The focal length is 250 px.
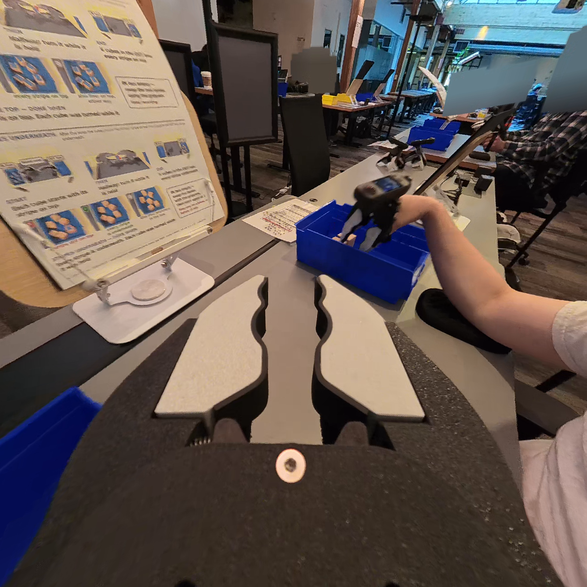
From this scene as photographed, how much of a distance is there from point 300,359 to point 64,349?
386mm

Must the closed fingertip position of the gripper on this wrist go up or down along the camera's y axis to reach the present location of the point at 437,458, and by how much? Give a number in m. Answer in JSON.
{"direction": "down", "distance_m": 0.045}

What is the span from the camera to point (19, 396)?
1.118 ft

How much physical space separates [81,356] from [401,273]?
581 millimetres

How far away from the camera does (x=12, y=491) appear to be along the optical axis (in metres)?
0.24

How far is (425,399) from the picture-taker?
0.07m

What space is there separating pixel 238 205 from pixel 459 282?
2.16 m

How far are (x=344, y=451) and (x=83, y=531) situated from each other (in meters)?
0.05

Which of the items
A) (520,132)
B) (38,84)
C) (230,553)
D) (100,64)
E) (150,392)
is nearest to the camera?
(230,553)

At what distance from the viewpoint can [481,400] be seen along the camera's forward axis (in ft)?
1.32

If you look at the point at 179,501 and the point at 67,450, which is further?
the point at 67,450

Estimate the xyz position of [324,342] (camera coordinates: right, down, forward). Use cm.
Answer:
(1.1, 1.7, 8.7)

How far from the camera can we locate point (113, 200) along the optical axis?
33.5 cm

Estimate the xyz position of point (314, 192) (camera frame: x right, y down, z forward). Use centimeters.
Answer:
(9.4, -45.4, 110.4)

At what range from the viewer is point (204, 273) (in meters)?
0.57

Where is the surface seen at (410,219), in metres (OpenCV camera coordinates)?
(0.242, -0.152, 0.508)

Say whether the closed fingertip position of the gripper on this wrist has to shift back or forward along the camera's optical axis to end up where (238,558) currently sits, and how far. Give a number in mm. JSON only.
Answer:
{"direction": "back", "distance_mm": 106}

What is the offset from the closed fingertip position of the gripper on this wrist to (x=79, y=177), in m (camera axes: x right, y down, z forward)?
(-0.262, -0.135, 0.159)

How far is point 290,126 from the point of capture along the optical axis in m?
1.18

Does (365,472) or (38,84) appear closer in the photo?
(365,472)

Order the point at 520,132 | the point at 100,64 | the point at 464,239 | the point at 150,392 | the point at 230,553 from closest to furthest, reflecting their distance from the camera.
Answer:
the point at 230,553 < the point at 150,392 < the point at 100,64 < the point at 464,239 < the point at 520,132

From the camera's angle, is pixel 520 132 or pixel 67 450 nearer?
pixel 67 450

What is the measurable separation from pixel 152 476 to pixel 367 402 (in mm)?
51

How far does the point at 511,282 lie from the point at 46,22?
2364mm

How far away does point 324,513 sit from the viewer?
43 mm

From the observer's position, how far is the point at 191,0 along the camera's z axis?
154.30 inches

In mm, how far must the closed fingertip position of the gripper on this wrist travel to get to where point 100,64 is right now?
405
